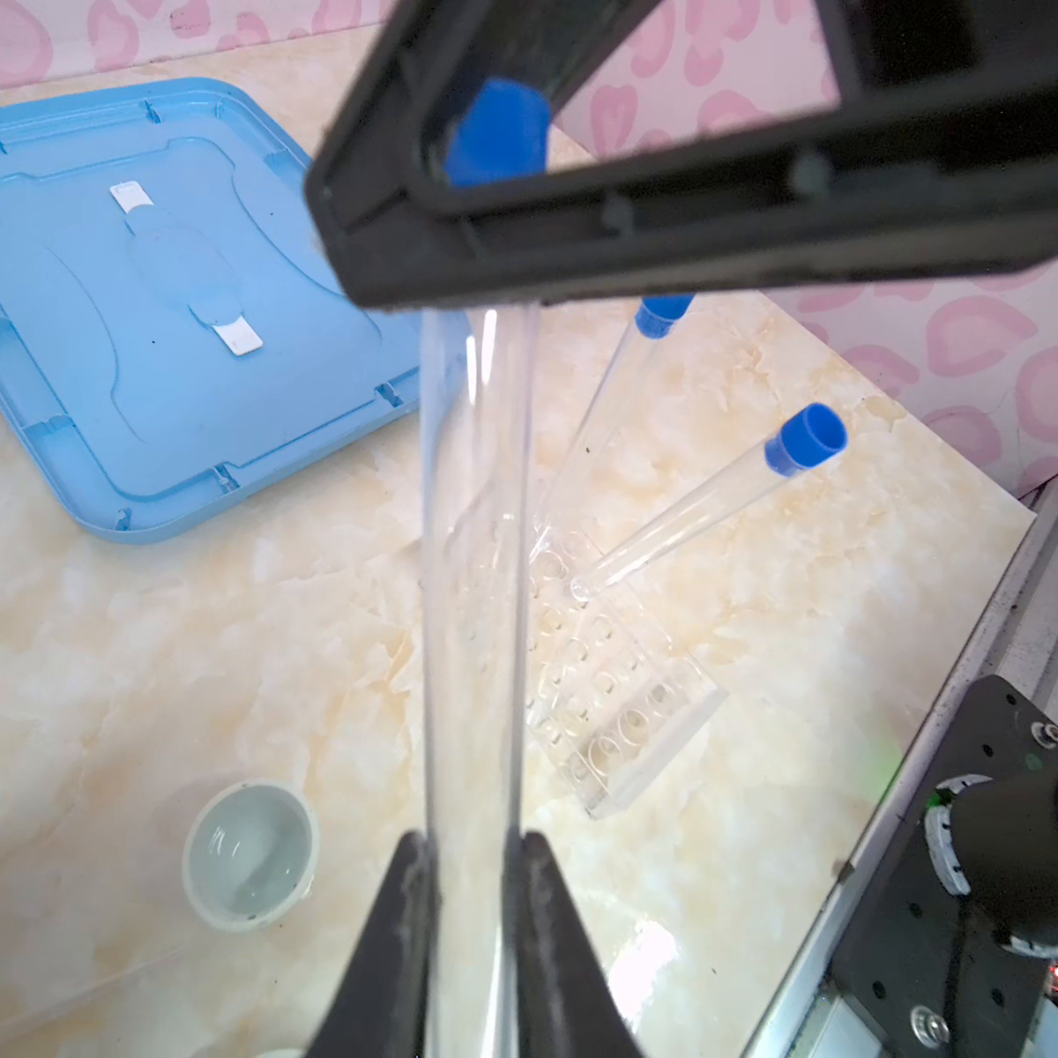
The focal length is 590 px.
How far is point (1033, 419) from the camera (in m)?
0.45
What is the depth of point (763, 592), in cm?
34.5
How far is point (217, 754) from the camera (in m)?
0.25
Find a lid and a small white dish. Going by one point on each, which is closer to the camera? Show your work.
Lid: at (182, 361), depth ≈ 33.9 cm
Small white dish: at (253, 843), depth ≈ 22.6 cm
Comparison: 22.6 < 33.9
Closer to the camera: small white dish
